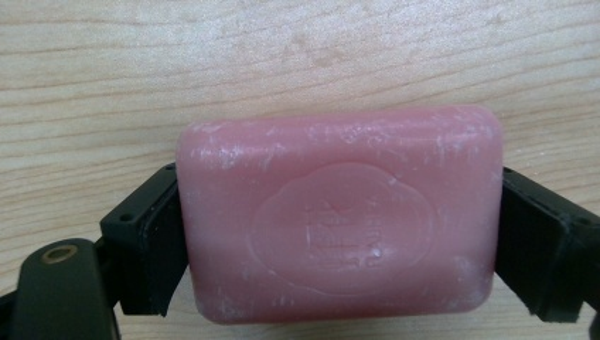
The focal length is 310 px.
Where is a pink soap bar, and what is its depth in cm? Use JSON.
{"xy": [340, 204], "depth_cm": 6.9}
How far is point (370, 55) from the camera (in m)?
0.09
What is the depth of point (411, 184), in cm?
6.8
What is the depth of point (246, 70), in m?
0.09
